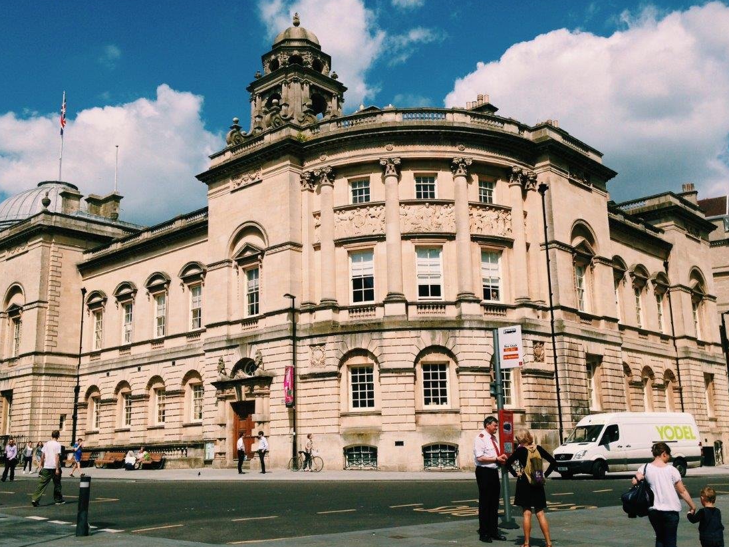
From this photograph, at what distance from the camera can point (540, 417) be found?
35189 millimetres

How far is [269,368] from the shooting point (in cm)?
3635

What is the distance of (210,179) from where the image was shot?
139 feet

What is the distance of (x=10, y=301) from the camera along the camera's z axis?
5494 cm

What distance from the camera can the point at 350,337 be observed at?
114ft

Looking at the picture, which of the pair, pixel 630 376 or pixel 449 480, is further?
pixel 630 376

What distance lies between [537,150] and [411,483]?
20.5 meters

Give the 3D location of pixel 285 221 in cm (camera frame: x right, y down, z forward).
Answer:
(-400, -265, 3732)

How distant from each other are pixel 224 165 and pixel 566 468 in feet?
78.8

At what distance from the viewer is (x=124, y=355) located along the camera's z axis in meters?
48.5

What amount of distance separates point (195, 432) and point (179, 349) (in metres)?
5.28

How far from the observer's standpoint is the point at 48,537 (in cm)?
1287

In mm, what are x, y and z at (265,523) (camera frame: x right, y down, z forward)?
(-1940, 4905, 14380)

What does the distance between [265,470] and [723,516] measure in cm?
2356

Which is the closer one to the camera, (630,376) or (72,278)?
(630,376)

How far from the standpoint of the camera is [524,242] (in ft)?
123

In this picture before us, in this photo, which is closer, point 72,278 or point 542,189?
point 542,189

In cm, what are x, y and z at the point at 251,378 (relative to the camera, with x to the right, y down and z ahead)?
(-564, 524, 3668)

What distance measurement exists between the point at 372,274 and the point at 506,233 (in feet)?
23.5

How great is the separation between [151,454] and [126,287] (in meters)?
13.5

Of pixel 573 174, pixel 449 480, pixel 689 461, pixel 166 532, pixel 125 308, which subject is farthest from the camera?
pixel 125 308

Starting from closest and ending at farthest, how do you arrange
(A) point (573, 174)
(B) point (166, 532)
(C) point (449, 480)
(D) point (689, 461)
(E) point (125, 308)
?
(B) point (166, 532) → (C) point (449, 480) → (D) point (689, 461) → (A) point (573, 174) → (E) point (125, 308)

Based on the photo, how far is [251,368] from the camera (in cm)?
3762
